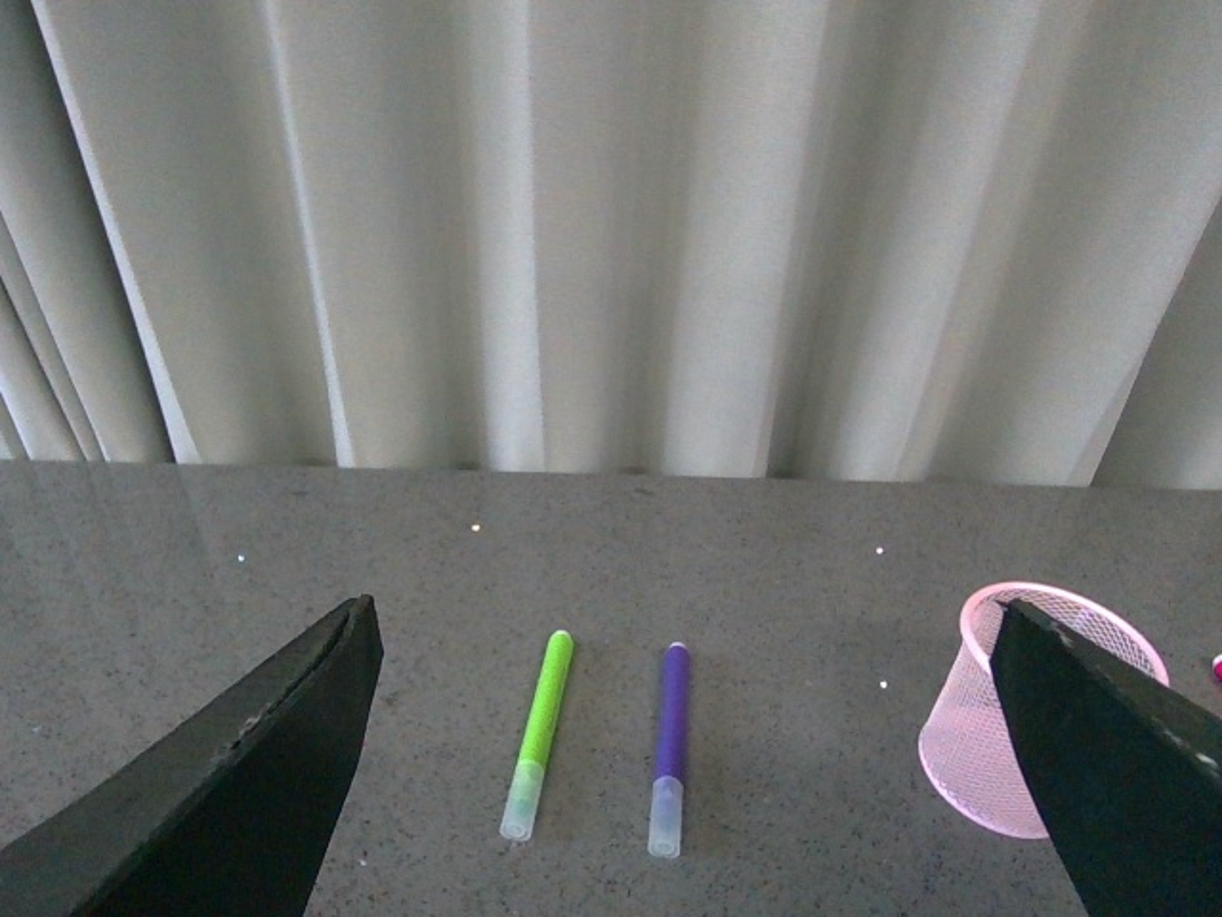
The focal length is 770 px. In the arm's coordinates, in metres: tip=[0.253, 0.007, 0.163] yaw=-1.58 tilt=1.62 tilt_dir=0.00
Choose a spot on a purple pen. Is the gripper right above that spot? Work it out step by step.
Purple pen: at (669, 747)
Spot straight below the gripper: below the picture
Error right in the picture ≈ 0.029 m
Error up in the picture ≈ 0.212 m
Picture right, in the arm's axes = (cos(yaw), sin(yaw)) = (cos(-1.58), sin(-1.58)) = (-0.009, -1.000)
Picture up, in the arm's axes = (-sin(yaw), cos(yaw)) = (1.000, -0.009)
Move = error right × picture right + error up × picture up = 0.029 × (-0.009, -1.000) + 0.212 × (1.000, -0.009) = (0.212, -0.031) m
Goal = tip + move = (0.253, 0.007) + (0.212, -0.031) = (0.465, -0.024) m
Distance to move = √(0.212² + (-0.031)²) = 0.214 m
Lined up (within 0.02 m)? 0.214 ≥ 0.02, so no
